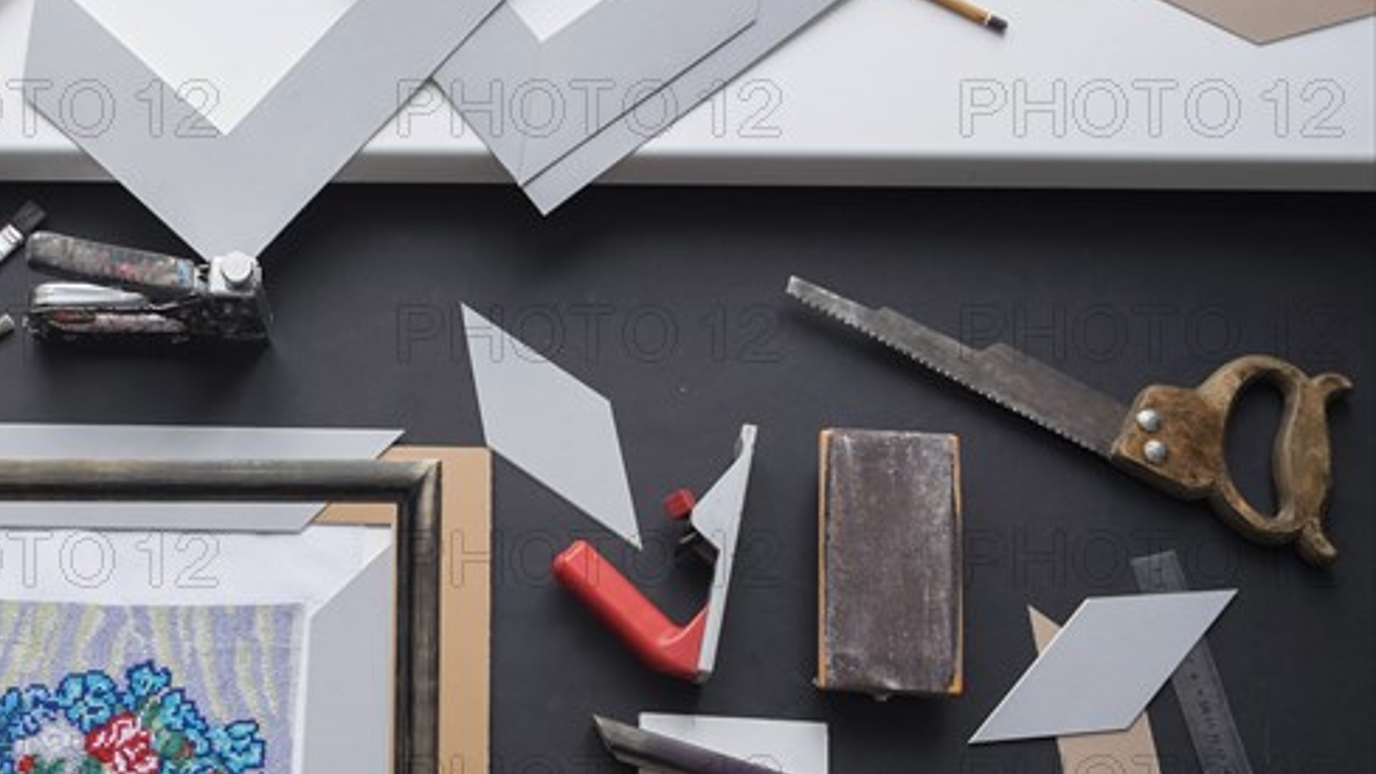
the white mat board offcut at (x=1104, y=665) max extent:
0.5 feet
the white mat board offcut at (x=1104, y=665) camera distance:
4.4 feet
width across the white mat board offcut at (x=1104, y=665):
0.2 feet
